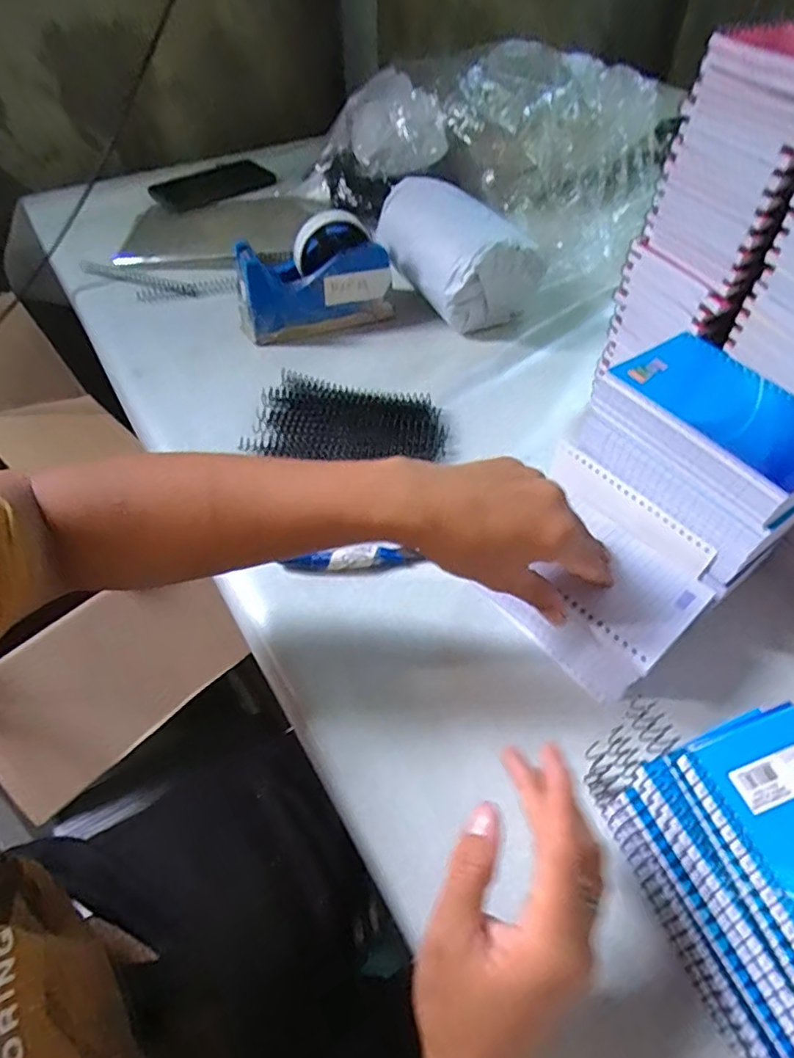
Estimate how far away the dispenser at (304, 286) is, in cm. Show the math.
Endpoints: (238, 291), (389, 257)
Actual size ≈ 16.2 cm
Apparent size = sqrt((389 - 238)^2 + (291 - 257)^2) = 155 px
Focal length ≈ 580 px
Depth = focal length * actual size / apparent size = 580 * 16.2 / 155 = 60.6 cm
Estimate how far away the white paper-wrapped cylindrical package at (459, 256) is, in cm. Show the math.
Endpoints: (394, 187), (520, 313)
Actual size ≈ 19.8 cm
Apparent size = sqrt((520 - 394)^2 + (313 - 187)^2) = 178 px
Depth = focal length * actual size / apparent size = 580 * 19.8 / 178 = 64.5 cm
